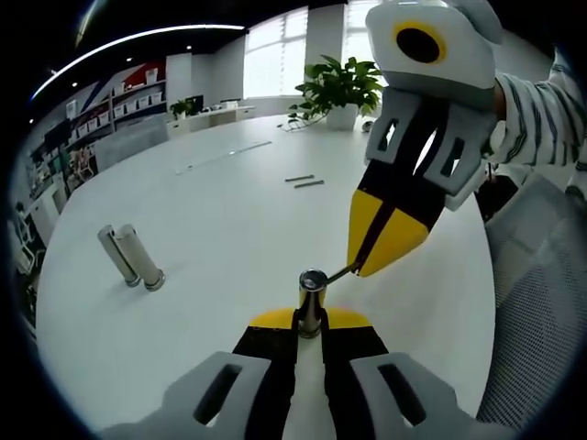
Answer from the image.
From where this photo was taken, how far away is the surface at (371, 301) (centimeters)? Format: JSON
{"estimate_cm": 14.8}
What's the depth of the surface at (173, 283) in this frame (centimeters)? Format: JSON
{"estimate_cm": 14.6}
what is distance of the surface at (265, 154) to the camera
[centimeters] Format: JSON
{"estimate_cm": 43.6}
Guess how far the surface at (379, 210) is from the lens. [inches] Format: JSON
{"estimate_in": 4.1}
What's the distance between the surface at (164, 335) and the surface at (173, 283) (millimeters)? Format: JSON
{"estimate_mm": 53}
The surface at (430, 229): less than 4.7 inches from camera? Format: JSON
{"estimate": true}
